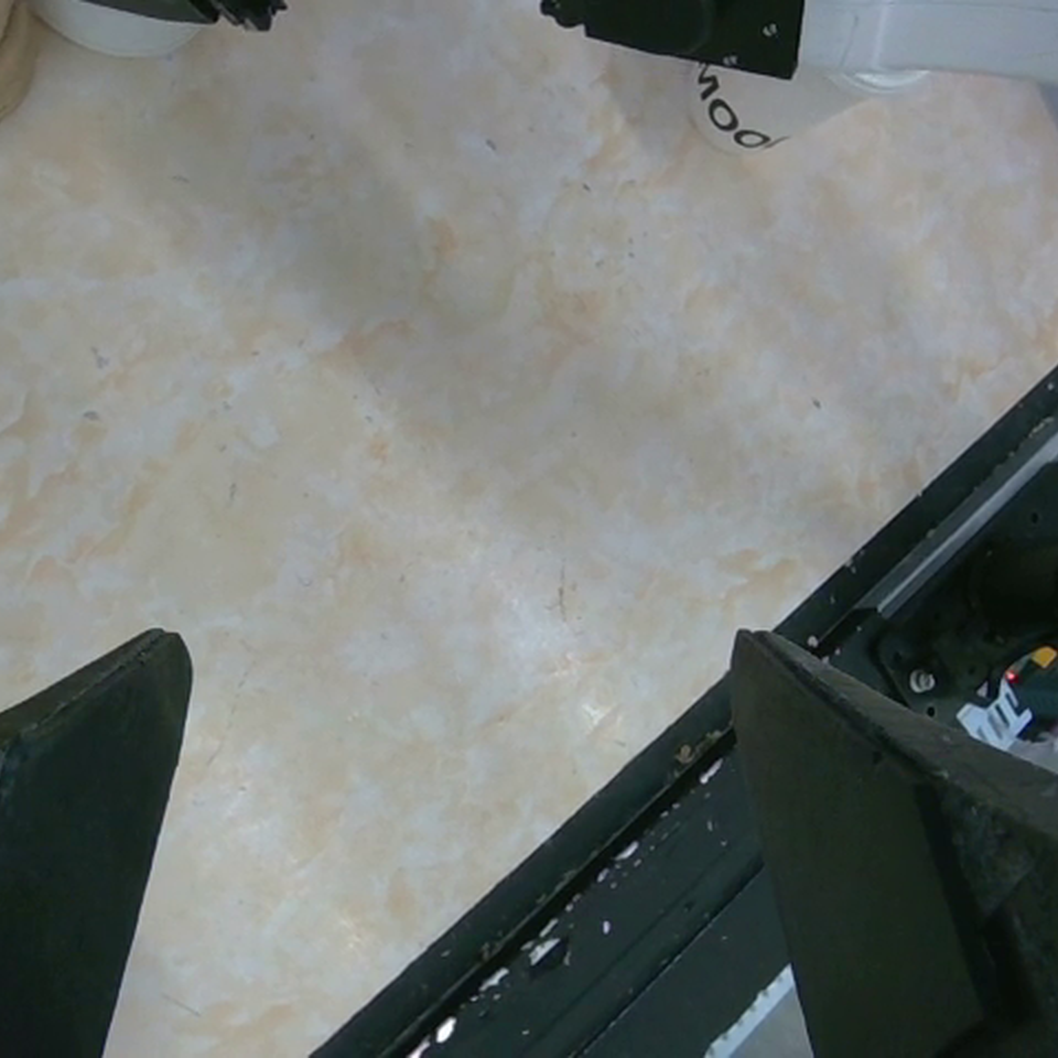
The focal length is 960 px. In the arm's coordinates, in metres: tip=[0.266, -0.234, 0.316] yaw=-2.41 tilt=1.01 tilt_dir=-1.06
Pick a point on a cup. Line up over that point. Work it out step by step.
Cup: pixel (748, 109)
Going straight down, the gripper lands at: (238, 634)
Error right in the image ≈ 0.249 m
Error up in the image ≈ 0.272 m
Image right, in the arm's axes = (cos(yaw), sin(yaw)) = (cos(-2.41), sin(-2.41)) = (-0.744, -0.668)
Image up, in the arm's axes = (-sin(yaw), cos(yaw)) = (0.668, -0.744)
Move = error right * image right + error up * image up = 0.249 * (-0.744, -0.668) + 0.272 * (0.668, -0.744) = (-0.004, -0.369) m
Goal = tip + move = (0.266, -0.234) + (-0.004, -0.369) = (0.262, -0.603) m
Length of the move = sqrt((-0.004)^2 + (-0.369)^2) = 0.369 m
Lined up already (within 0.02 m)? 0.369 >= 0.02, so no
